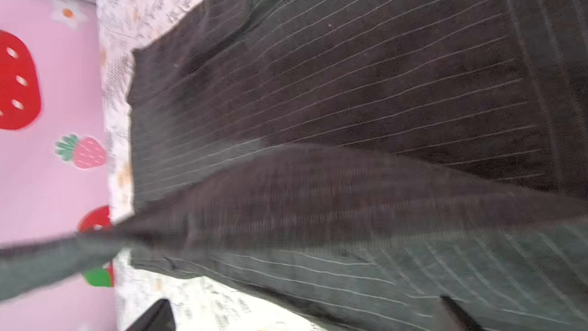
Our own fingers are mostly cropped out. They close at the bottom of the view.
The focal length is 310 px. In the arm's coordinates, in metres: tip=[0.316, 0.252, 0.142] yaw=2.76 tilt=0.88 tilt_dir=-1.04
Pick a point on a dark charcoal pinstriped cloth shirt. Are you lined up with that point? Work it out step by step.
Dark charcoal pinstriped cloth shirt: pixel (497, 27)
Going straight down, the gripper lands at: (442, 234)
Offset right in the image ≈ 0.032 m
Offset up in the image ≈ 0.109 m
Image right, in the arm's axes = (cos(yaw), sin(yaw)) = (cos(2.76), sin(2.76)) = (-0.928, 0.372)
Image up, in the arm's axes = (-sin(yaw), cos(yaw)) = (-0.372, -0.928)
Move = offset right · image right + offset up · image up = 0.032 · (-0.928, 0.372) + 0.109 · (-0.372, -0.928) = (-0.070, -0.089) m
Goal = tip + move = (0.316, 0.252) + (-0.070, -0.089) = (0.246, 0.163) m
Length of the move = √((-0.070)² + (-0.089)²) = 0.113 m
Lined up (within 0.02 m)? 0.113 ≥ 0.02, so no
